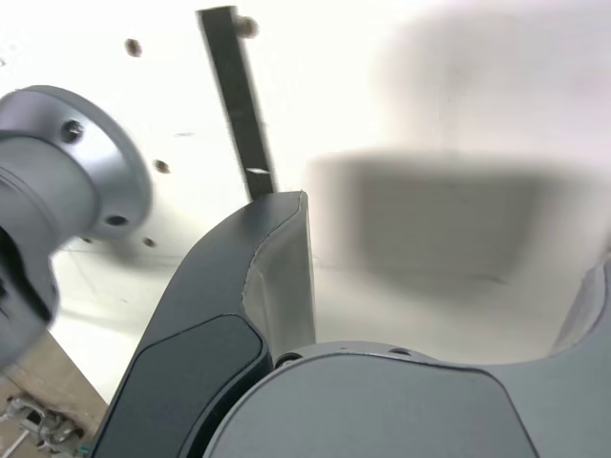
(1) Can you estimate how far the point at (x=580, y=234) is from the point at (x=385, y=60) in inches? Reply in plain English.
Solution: Somewhere around 5.1 inches.
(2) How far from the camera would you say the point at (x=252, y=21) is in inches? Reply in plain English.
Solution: About 6.5 inches from the camera.
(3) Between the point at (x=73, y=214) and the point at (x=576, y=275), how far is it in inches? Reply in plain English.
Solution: I get 10.9 inches.
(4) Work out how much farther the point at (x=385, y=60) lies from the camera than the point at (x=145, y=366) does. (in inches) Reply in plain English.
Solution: Looks like 3.7 inches.
